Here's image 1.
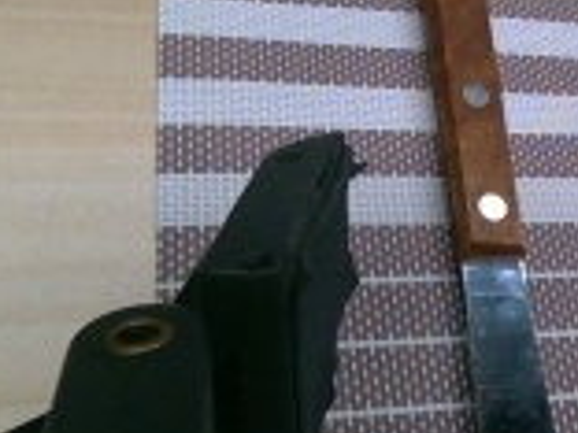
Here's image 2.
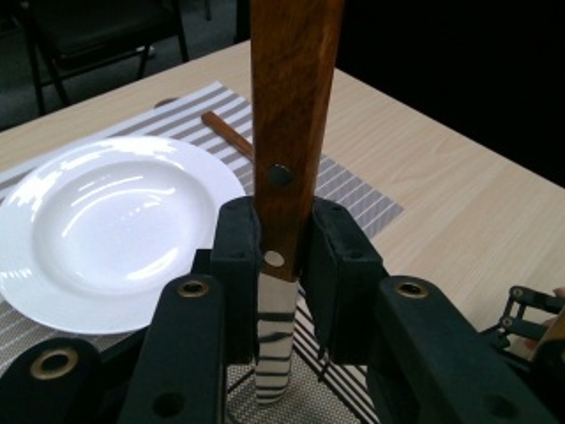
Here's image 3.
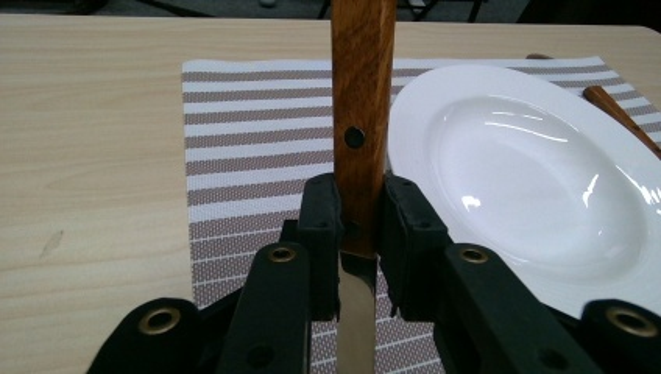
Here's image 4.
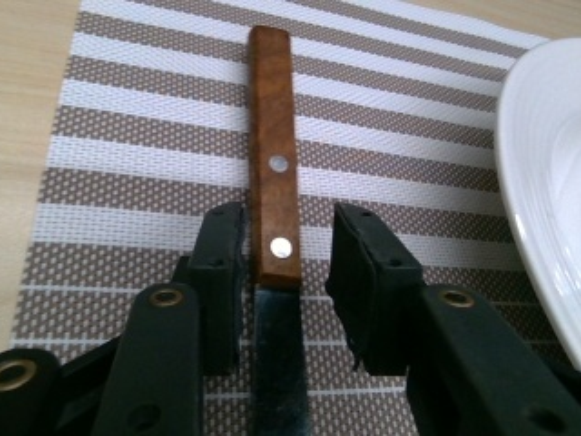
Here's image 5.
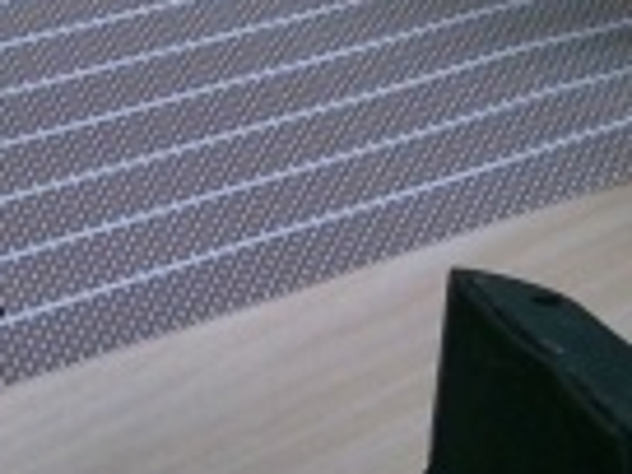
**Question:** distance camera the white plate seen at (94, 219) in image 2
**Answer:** 13.2 inches

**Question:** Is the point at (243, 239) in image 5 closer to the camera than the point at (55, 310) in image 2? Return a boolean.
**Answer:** true

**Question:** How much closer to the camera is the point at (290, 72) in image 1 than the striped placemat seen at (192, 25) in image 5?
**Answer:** 1.9 inches

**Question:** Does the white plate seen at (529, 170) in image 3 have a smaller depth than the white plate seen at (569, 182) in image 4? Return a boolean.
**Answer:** false

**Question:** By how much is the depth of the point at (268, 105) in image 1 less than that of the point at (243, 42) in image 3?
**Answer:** 5.2 inches

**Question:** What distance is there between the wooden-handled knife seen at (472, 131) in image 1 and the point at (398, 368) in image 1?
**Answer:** 2.1 inches

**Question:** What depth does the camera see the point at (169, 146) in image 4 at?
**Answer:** 4.8 inches

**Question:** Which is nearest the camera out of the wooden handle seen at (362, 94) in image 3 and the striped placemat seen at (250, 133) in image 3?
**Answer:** the wooden handle

